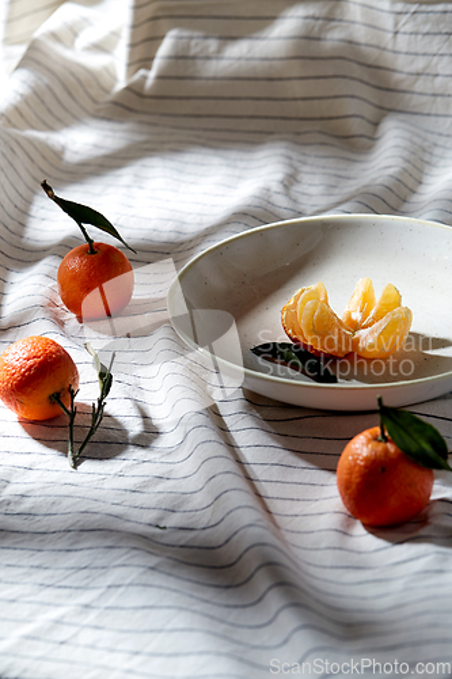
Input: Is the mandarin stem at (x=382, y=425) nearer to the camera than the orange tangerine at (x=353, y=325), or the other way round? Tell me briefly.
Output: Closer: the mandarin stem
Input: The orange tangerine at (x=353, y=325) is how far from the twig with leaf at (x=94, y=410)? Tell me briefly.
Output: roughly 0.167 m
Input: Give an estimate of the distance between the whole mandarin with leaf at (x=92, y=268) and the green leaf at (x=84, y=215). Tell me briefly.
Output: I'd say 0.047 m.
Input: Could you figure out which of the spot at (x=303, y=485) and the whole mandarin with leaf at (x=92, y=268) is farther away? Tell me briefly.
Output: The more distant is the whole mandarin with leaf at (x=92, y=268).
